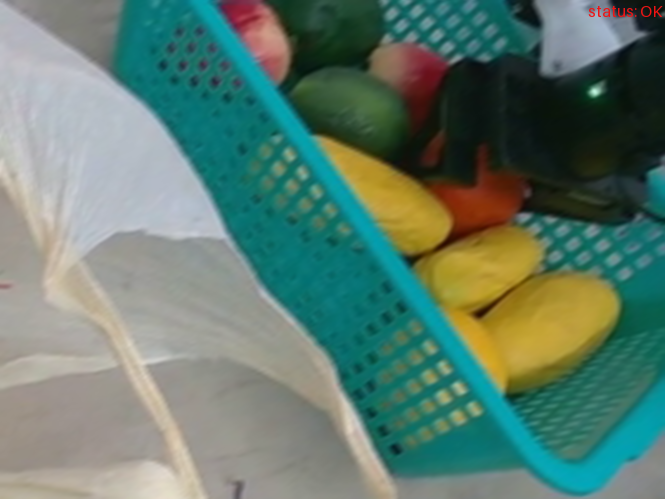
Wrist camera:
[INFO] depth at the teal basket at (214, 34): 407mm
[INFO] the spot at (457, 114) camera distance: 507mm
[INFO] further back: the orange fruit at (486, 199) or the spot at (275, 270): the orange fruit at (486, 199)
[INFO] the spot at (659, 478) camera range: 608mm
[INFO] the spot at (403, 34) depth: 632mm
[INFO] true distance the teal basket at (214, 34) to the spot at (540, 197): 216mm
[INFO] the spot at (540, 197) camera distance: 529mm
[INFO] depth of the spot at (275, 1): 569mm
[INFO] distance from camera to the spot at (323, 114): 530mm
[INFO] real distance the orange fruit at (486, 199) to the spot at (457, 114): 61mm
